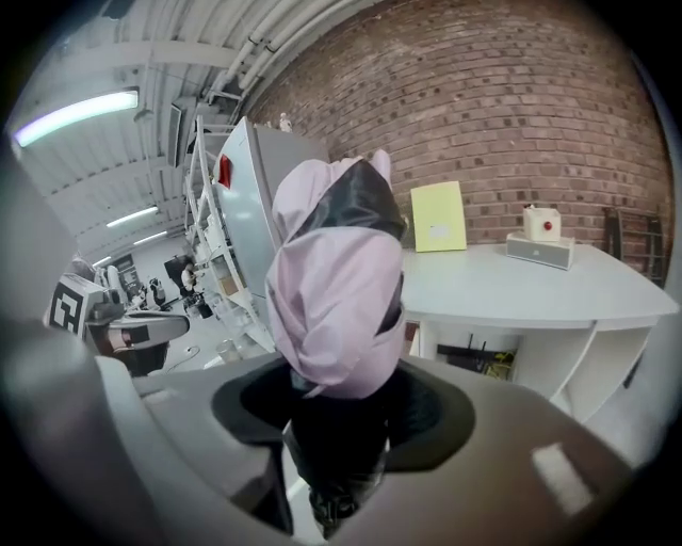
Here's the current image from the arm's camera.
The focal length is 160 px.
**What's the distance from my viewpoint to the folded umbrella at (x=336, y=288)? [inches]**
2.5

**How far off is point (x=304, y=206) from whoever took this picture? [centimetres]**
7.7

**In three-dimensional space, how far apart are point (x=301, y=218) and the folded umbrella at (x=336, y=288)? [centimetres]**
4.1

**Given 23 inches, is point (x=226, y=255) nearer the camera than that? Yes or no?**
no

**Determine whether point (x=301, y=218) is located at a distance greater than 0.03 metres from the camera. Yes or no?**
yes

